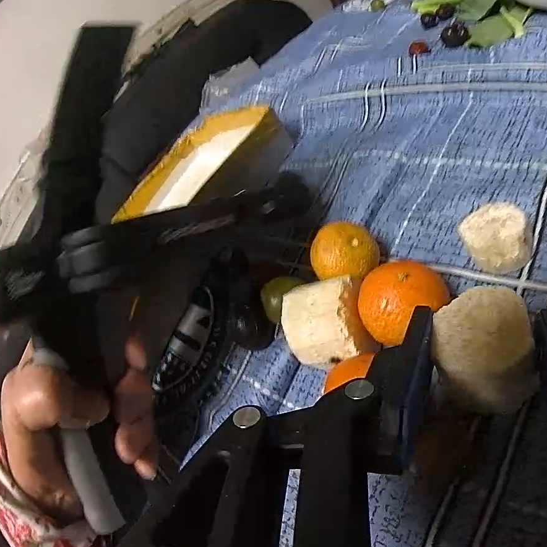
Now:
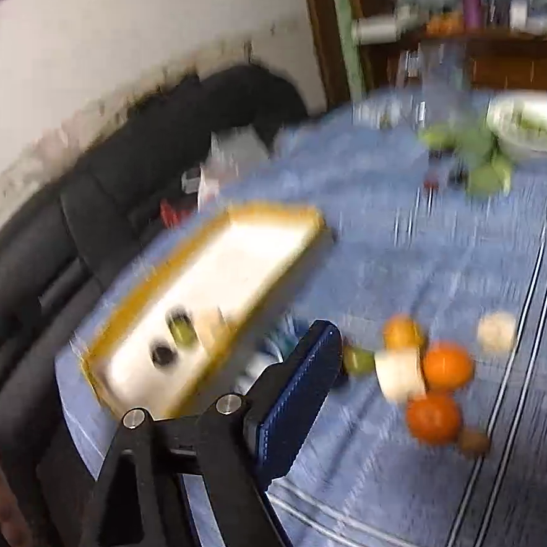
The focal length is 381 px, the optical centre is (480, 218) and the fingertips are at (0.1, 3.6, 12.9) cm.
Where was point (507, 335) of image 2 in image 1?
[514, 236]
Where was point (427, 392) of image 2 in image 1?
[359, 349]
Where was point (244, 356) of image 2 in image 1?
[177, 312]
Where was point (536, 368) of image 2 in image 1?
out of view
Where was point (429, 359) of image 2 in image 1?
[369, 294]
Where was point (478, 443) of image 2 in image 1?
[450, 456]
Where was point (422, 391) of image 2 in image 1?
[352, 347]
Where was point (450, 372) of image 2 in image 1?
[395, 315]
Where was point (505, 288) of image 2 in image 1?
[515, 160]
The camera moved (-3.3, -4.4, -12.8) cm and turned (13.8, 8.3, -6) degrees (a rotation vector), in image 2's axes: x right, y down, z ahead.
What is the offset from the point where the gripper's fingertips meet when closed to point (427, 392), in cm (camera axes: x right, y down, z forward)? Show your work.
Match in image 1: (359, 349)
Lens distortion: significant, but it mostly cancels in the depth
Without the rotation = (359, 349) rotated by (-13.8, -8.3, 6) degrees = (253, 457)
Shift in x = 253 − 427 = -174 px
Pixels from centre = 253 − 480 = -227 px
Depth = (focal length × move right − pixels from centre × move ahead) ÷ shift = (381 × (-3.3) − (-227) × (-12.8)) ÷ (-174) = (-1257.3 − 2905.6) ÷ (-174) = -4162.9 ÷ (-174) = 23.9 cm
Right of the camera ≈ -3.7 cm
Down from the camera ≈ 11.9 cm
From the fingertips = (right, down, depth) − fingertips = (-3.7, 11.9, 23.9) − (0.1, 3.6, 12.9) = (-3.8, 8.3, 11.0) cm
Between the fingers? no
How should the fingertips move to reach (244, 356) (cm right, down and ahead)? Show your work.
Match in image 1: (177, 312)
Lens distortion: too large to triangulate
Estimated depth ≈ 26.0 cm
Right of the camera ≈ -19.9 cm
Down from the camera ≈ 11.7 cm
From the fingertips = (right, down, depth) − fingertips = (-19.9, 11.7, 26.0) − (0.1, 3.6, 12.9) = (-20.0, 8.1, 13.1) cm
Between the fingers? no
